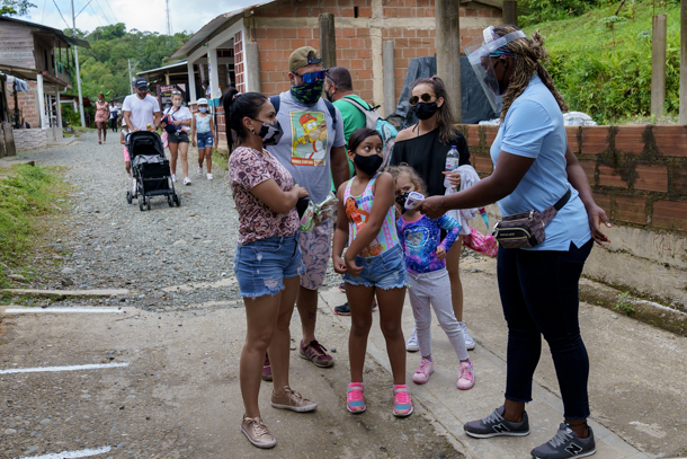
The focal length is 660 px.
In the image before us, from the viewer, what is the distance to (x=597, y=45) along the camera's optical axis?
11373 millimetres

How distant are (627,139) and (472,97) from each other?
4188 mm

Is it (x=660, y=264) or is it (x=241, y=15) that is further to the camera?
(x=241, y=15)

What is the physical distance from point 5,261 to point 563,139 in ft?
17.9

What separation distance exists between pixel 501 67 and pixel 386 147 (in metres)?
1.60

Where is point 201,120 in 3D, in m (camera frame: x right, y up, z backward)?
(-2.58, 1.98, -11.91)

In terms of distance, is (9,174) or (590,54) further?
(9,174)

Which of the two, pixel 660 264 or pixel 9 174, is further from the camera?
pixel 9 174

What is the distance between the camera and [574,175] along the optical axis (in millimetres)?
3023

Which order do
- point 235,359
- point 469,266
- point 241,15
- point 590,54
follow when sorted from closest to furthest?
point 235,359 → point 469,266 → point 590,54 → point 241,15

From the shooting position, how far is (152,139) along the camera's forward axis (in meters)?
9.86

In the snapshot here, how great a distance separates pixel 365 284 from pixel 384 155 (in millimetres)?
756

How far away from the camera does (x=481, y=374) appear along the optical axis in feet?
12.6

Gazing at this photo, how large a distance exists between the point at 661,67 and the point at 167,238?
5381 mm

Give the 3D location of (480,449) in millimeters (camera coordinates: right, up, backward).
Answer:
(624, -998, -3072)

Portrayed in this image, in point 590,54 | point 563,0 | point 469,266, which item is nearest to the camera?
point 469,266

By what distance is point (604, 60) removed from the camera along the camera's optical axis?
6.93m

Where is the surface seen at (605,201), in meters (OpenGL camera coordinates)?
(1.93, 0.21, -4.87)

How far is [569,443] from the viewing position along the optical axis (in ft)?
9.49

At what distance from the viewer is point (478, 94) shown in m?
8.59

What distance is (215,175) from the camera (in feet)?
42.7

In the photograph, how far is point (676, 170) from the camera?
4.26 meters

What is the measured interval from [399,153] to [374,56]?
28.8 ft
